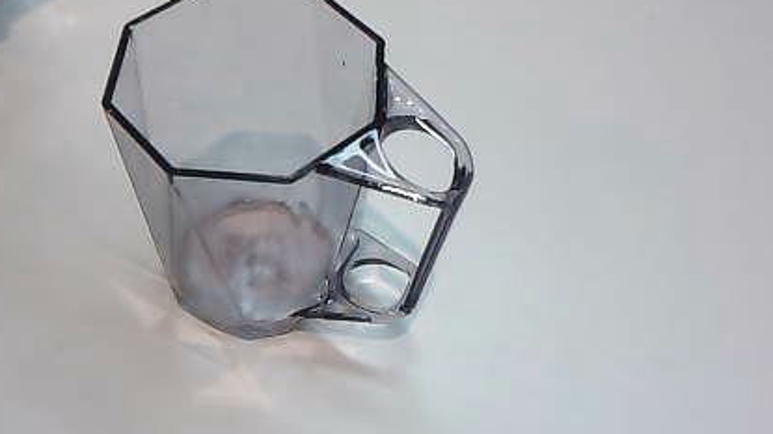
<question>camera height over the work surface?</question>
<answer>roughly 26.9cm</answer>
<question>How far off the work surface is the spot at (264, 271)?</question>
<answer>roughly 4.6cm</answer>
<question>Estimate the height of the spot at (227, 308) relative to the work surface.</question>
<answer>roughly 1.9cm</answer>
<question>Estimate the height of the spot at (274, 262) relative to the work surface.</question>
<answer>roughly 5.1cm</answer>
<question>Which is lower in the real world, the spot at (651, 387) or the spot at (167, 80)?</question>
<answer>the spot at (651, 387)</answer>
